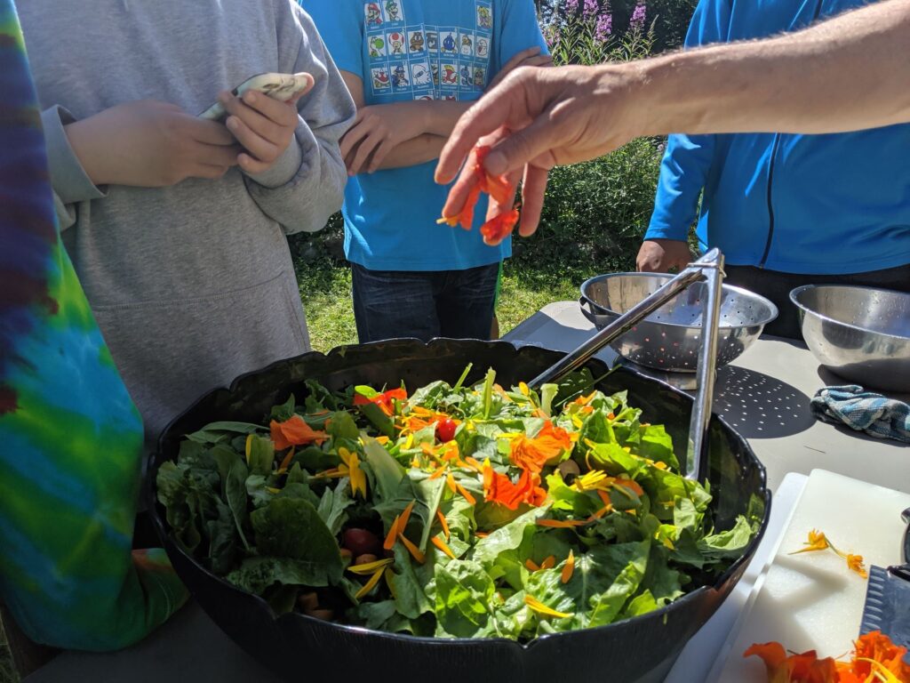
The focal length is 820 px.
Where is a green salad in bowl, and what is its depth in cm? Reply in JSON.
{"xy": [448, 507], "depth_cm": 64.4}
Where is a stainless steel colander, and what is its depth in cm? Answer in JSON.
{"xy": [674, 318], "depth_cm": 111.3}
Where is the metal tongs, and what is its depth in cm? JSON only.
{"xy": [706, 357], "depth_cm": 70.3}
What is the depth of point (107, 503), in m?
0.578
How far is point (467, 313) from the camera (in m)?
1.358
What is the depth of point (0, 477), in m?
0.526
